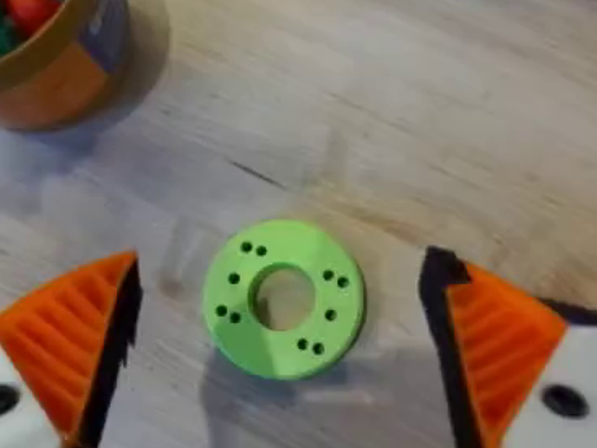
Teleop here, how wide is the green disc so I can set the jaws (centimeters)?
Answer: 8.8 cm or so.
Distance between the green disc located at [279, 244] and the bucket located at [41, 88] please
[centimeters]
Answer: Roughly 15.5 cm.
